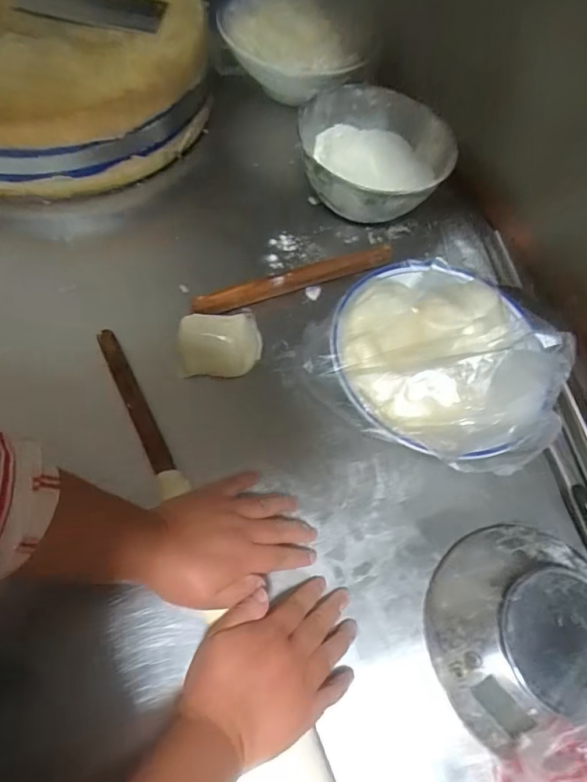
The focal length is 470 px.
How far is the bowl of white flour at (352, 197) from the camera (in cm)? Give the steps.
Endpoints: (302, 151), (457, 151)
Real span ≈ 21.2 cm
Span in pixels = 457 - 302 = 155 px
Depth = focal length × real span / span in pixels = 470 × 21.2 / 155 = 64.3 cm
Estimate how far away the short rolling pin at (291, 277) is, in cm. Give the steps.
Endpoints: (191, 311), (392, 251)
Real span ≈ 26.1 cm
Span in pixels = √((392 - 191)² + (311 - 251)²) = 210 px
Depth = focal length × real span / span in pixels = 470 × 26.1 / 210 = 58.4 cm
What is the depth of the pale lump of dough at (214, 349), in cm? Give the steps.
Endpoints: (177, 344), (262, 344)
Real span ≈ 9.4 cm
Span in pixels = 262 - 177 = 85 px
Depth = focal length × real span / span in pixels = 470 × 9.4 / 85 = 52.0 cm
